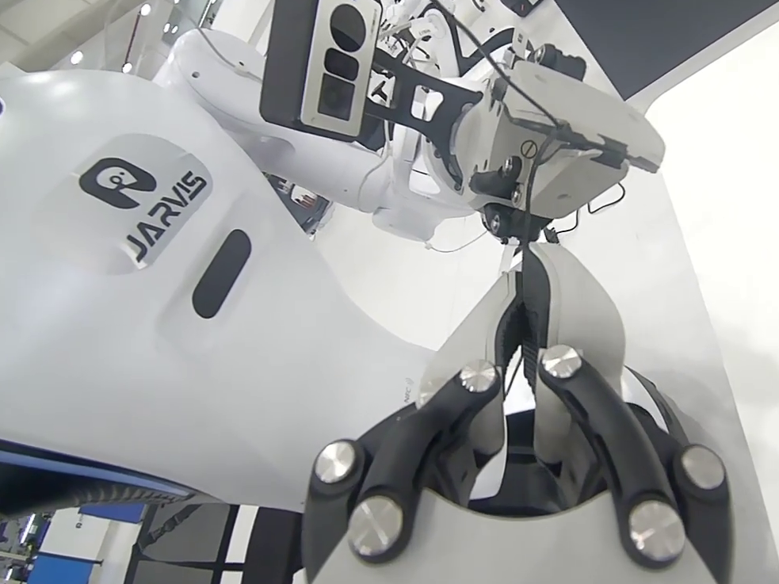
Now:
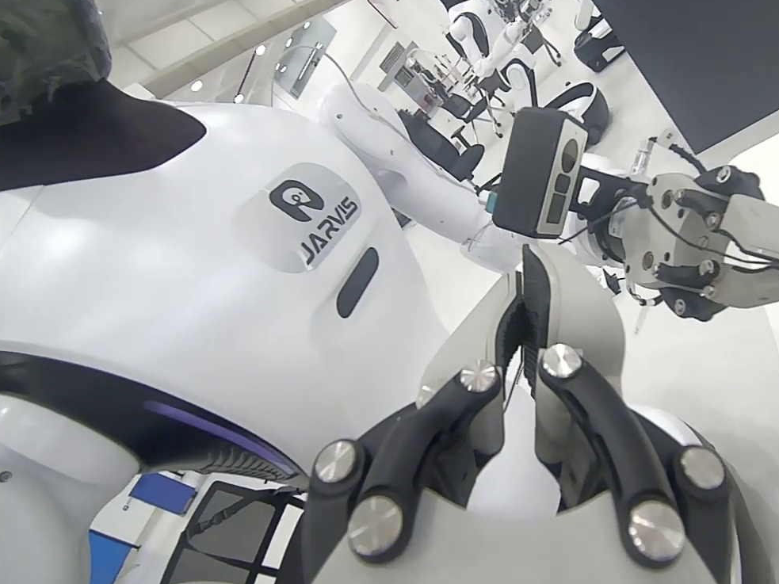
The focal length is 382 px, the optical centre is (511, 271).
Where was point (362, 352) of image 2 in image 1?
[243, 353]
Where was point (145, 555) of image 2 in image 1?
[109, 569]
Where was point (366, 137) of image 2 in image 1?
[234, 96]
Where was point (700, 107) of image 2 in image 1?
[624, 49]
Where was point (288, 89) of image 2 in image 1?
hidden
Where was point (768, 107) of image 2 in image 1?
[689, 46]
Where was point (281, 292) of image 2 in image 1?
[110, 300]
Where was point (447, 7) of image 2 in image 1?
out of view
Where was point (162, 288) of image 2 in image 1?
out of view
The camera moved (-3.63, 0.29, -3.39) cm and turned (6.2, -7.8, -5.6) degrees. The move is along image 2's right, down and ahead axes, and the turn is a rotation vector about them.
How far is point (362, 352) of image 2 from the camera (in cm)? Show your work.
Match in image 1: (243, 353)
Lens distortion: too large to triangulate
Depth ≈ 30.1 cm
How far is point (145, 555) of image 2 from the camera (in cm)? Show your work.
Match in image 1: (109, 569)
Lens distortion: too large to triangulate
Depth ≈ 365.2 cm
